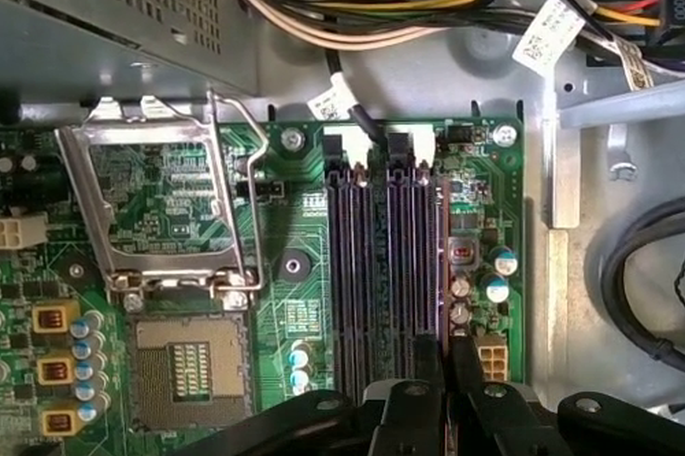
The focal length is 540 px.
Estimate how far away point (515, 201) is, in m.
0.189
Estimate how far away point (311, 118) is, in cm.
19.1
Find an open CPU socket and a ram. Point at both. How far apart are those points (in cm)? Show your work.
Open CPU socket: at (188, 370), depth ≈ 19.0 cm
Ram: at (444, 266), depth ≈ 18.0 cm
Gap in the image plane ≈ 9.8 cm
Depth gap = 19.0 - 18.0 = 1.0 cm
Distance = √(gap in the image plane² + depth gap²) = √(9.8² + 1.0²) = 9.9 cm
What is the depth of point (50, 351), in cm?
18.7
